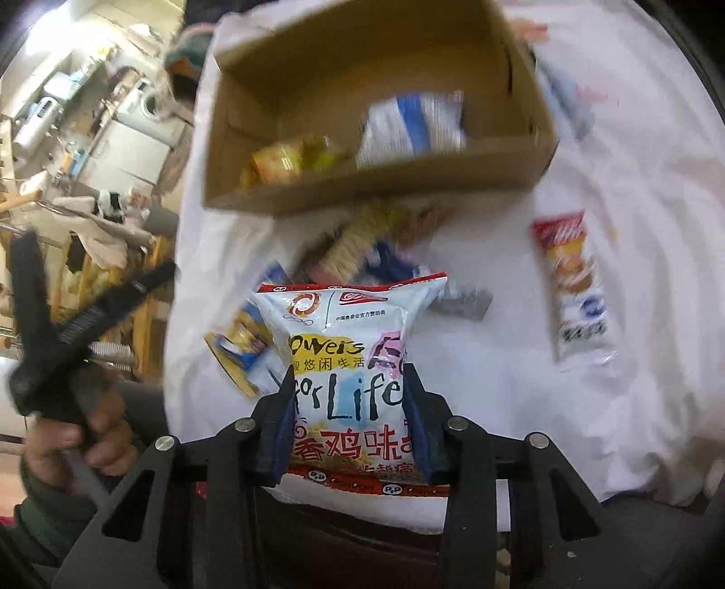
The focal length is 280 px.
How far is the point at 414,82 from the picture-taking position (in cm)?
21.3

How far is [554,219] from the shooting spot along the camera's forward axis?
0.153 meters

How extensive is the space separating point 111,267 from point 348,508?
1.594 metres

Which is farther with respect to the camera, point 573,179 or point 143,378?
point 143,378

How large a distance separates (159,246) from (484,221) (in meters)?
1.629

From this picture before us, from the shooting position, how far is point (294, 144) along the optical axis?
0.703 ft

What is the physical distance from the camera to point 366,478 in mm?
93

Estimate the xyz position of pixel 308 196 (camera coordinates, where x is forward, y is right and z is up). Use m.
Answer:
(0.213, -0.034, 0.084)

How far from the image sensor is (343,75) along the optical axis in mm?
247

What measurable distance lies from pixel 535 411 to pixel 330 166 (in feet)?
0.906

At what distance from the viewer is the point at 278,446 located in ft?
0.232

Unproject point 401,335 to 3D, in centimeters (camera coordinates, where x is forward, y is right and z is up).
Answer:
(10.7, 1.9, -1.3)

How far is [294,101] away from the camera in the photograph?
0.282 meters

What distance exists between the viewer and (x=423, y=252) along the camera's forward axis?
0.688 feet

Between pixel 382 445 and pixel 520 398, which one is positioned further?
pixel 520 398

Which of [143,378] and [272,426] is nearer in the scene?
[272,426]

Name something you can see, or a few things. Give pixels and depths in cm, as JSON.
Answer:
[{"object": "white snack bag", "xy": [349, 335], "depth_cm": 10.8}, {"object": "long snack pack", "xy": [576, 290], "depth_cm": 13.6}, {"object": "box", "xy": [376, 190], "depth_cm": 20.4}]

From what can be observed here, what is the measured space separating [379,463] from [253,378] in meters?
0.160
